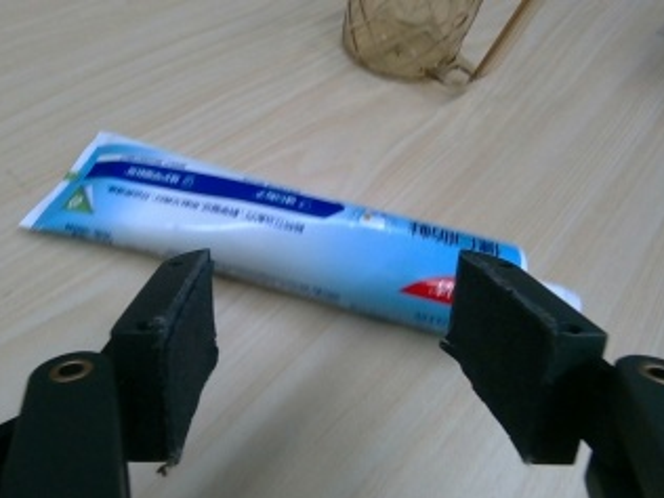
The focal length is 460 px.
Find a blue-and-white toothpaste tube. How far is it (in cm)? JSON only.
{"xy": [366, 259], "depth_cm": 15.9}
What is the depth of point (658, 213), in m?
0.234
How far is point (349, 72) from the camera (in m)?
0.269
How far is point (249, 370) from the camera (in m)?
0.160
